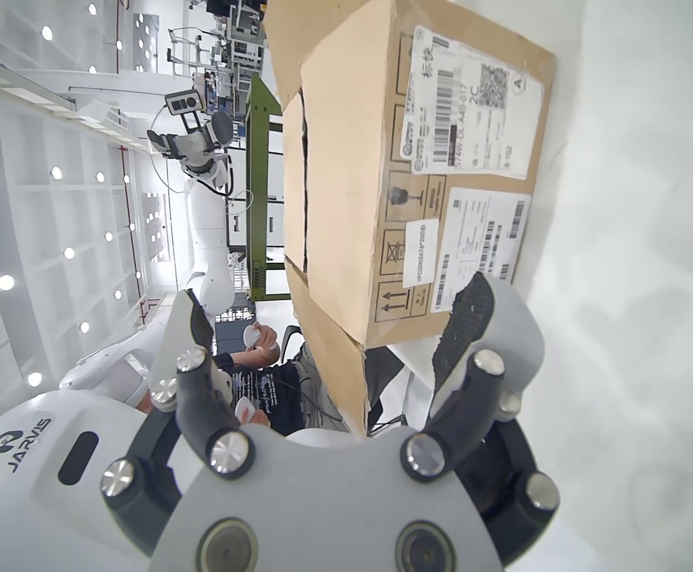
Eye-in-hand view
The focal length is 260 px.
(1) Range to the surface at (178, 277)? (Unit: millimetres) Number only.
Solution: 6372
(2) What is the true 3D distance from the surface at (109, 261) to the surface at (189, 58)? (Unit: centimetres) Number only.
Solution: 473
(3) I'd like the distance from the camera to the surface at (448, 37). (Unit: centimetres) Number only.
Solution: 15
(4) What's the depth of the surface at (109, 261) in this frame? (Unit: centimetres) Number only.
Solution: 577
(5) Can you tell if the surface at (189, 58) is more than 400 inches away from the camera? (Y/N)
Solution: N
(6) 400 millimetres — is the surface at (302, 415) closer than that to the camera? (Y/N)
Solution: N
